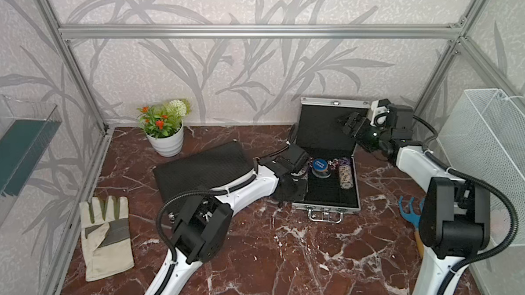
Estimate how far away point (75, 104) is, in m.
1.102
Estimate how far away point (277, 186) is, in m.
0.758
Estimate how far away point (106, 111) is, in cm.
121.8
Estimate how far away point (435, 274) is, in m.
0.590
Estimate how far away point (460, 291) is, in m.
0.849
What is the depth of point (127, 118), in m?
1.243
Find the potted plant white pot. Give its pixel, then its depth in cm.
(162, 123), 102.3 cm
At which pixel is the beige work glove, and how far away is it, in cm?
(105, 238), 92.8 cm
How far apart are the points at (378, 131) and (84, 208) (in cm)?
88.9
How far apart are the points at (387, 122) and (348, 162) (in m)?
0.262
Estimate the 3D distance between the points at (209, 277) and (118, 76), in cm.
71.9
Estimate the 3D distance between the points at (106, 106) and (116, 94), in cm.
7.4
